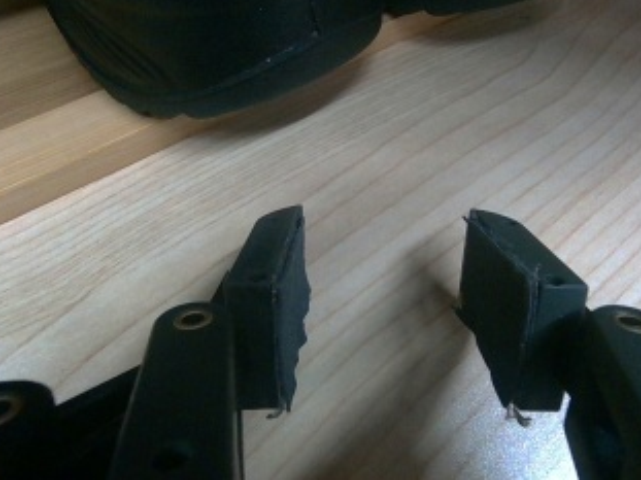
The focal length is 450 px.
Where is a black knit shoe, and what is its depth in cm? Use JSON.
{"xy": [194, 50], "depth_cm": 9.8}
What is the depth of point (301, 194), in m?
0.12
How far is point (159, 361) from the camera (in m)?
0.06
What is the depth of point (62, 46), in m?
0.14
